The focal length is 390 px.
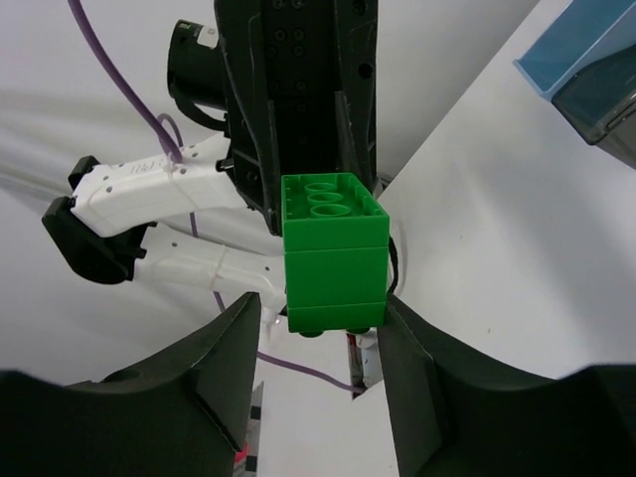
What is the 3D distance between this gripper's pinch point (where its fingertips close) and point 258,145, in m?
0.076

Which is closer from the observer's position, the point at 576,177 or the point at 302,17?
the point at 302,17

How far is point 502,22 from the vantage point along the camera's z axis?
2.068 feet

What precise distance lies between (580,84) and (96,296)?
1260 millimetres

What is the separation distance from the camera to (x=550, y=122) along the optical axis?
1.435ft

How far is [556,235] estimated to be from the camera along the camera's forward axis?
38.3 cm

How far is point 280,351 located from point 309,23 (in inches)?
32.51

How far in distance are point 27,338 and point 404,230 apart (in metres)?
1.330

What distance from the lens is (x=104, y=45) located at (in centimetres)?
66.1

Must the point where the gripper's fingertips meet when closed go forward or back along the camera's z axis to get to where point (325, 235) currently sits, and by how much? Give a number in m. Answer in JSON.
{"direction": "back", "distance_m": 0.035}

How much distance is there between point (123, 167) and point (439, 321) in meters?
0.405

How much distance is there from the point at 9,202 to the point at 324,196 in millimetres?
1065

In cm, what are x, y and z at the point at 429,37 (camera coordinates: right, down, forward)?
(17.4, -34.4, 64.7)

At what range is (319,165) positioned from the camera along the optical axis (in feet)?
0.779

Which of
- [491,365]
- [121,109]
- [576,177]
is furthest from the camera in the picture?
[121,109]

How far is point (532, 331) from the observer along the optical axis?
373 millimetres

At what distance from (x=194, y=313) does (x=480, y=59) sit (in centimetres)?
105.5

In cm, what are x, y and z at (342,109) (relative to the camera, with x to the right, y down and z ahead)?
(0.8, -6.5, 19.1)

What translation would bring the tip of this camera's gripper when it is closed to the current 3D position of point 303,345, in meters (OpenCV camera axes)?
(-0.043, 0.196, 0.683)

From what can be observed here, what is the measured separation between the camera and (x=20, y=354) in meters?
1.333

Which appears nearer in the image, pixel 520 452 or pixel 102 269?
pixel 520 452

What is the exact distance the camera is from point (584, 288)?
341 mm

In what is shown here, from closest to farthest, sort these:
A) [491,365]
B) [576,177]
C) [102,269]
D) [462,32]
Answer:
[491,365], [576,177], [102,269], [462,32]

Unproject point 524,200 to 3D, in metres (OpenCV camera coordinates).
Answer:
(0.223, -0.048, 0.435)

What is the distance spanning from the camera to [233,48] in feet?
0.624

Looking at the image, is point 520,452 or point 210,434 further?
point 210,434

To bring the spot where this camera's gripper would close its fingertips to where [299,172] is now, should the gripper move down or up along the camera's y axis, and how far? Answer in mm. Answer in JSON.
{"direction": "up", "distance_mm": 65}
